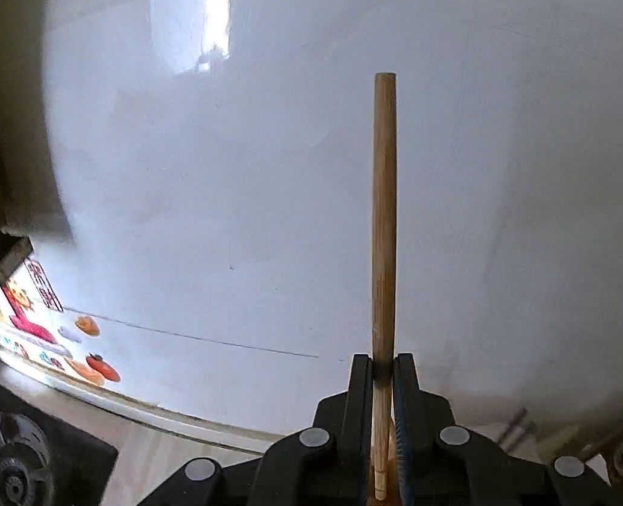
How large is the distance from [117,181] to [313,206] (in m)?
0.152

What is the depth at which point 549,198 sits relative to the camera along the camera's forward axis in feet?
0.621

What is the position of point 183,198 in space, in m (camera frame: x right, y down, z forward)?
(-0.090, -0.038, 0.245)

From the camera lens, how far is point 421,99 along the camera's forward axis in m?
0.176

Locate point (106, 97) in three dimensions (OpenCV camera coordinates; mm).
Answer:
(-144, -104, 208)

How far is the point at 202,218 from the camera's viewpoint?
0.831 feet

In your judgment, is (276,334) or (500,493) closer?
(500,493)

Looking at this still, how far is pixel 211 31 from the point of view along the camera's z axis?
174mm

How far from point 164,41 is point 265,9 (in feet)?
0.214

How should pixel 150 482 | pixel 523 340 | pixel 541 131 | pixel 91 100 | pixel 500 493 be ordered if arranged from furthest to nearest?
pixel 150 482, pixel 523 340, pixel 91 100, pixel 541 131, pixel 500 493

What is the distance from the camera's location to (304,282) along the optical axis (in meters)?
0.270

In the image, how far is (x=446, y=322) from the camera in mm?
268

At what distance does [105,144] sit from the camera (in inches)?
9.06

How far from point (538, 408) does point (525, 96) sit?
0.325 m

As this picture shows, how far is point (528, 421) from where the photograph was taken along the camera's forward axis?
33.3 cm

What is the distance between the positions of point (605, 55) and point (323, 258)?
0.220 m

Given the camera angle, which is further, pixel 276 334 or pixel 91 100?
pixel 276 334
